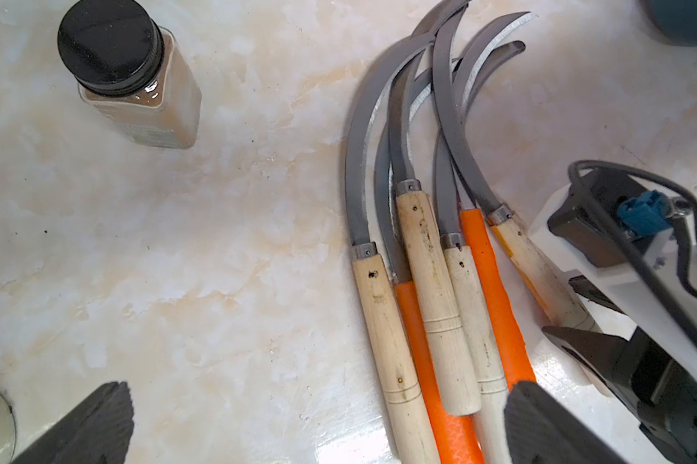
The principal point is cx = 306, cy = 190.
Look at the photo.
1. Find x, y, z, in cm, such that the spice bottle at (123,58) is at the fingertip point plus (x, y, z) along the camera axes x right, y forward, z up.
(-8.4, 8.2, 10.0)
2. The pale handle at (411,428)'s position minus the fingertip position, in camera axes x right, y forward, z up, units of cm: what is it?
(5.8, 14.3, -8.7)
